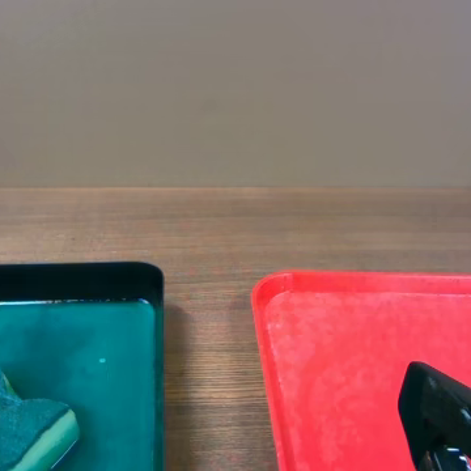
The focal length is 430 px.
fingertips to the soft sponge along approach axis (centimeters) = 10
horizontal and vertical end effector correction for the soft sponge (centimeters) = 9 to the left; 13 down
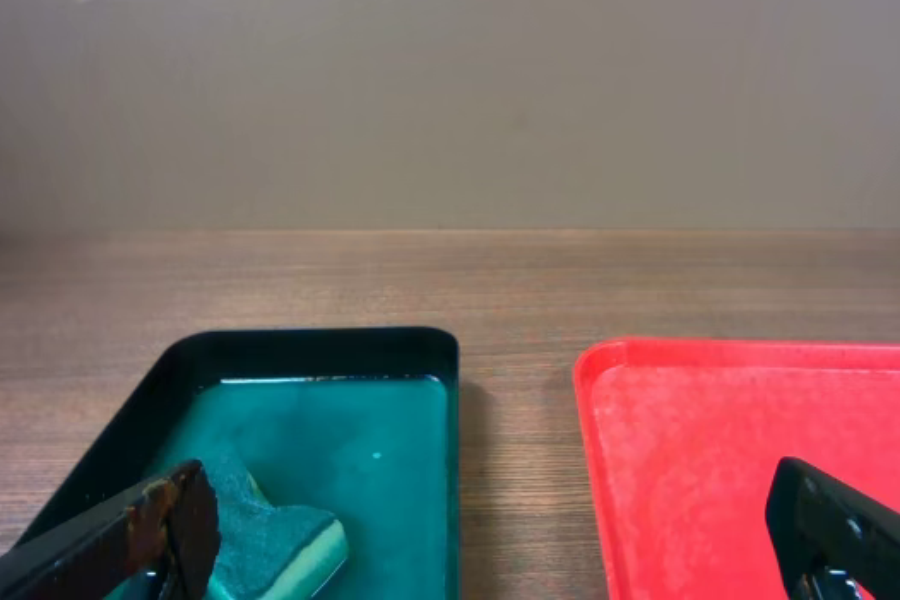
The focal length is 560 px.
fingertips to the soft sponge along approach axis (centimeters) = 9
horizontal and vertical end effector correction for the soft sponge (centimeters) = 9 to the left; 13 down
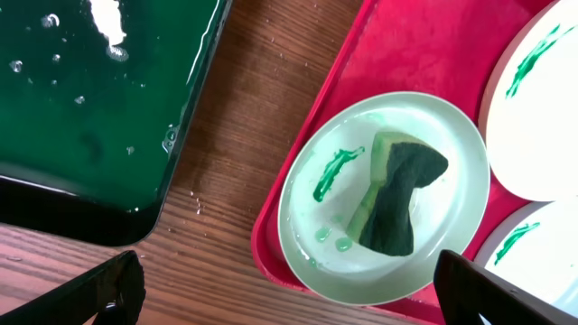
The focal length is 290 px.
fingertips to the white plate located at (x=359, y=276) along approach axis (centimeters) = 12
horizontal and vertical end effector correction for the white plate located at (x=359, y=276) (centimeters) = 6 to the right; 14 down
